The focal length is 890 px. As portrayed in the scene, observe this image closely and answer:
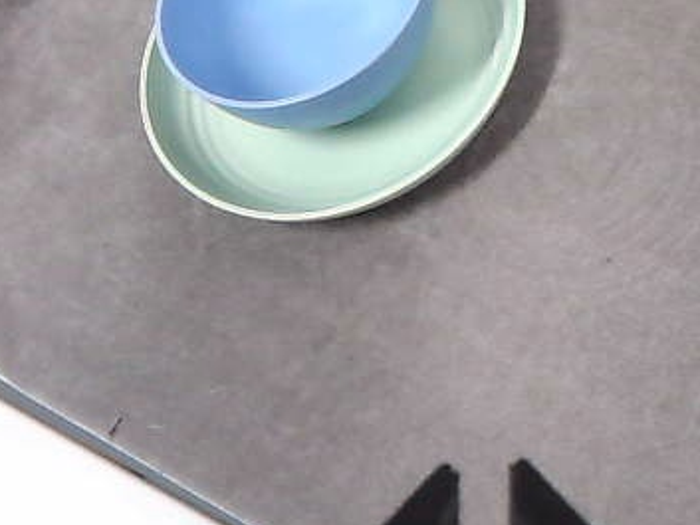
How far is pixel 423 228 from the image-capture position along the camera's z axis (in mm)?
412

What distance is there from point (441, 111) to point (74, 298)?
20.4 cm

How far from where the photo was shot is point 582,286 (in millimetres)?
371

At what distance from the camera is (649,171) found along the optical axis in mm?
380

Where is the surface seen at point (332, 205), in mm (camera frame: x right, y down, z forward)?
(-8, -27, 418)

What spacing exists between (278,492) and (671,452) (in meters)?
0.165

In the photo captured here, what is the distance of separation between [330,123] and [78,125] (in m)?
0.171

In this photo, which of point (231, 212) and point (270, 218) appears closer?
point (270, 218)

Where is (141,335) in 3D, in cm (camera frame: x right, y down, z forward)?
(-9.8, 3.5, 44.6)

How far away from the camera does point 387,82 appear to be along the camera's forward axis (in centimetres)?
40.6

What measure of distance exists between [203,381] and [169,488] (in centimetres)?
4.9

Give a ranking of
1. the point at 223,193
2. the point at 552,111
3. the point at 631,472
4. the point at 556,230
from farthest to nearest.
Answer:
the point at 223,193
the point at 552,111
the point at 556,230
the point at 631,472

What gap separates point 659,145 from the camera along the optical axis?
1.256ft

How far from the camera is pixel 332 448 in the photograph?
1.266 feet

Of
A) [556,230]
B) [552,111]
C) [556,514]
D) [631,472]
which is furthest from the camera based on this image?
[552,111]

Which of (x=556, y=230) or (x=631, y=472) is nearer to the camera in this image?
(x=631, y=472)

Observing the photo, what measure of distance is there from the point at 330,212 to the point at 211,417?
0.106m

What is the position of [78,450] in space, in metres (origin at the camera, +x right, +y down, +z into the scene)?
(-0.123, 0.087, 0.433)

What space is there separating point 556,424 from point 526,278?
0.066 m

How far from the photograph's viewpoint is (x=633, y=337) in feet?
1.164

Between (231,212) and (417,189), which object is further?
(231,212)

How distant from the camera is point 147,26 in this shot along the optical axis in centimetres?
53.1

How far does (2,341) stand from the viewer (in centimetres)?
47.4
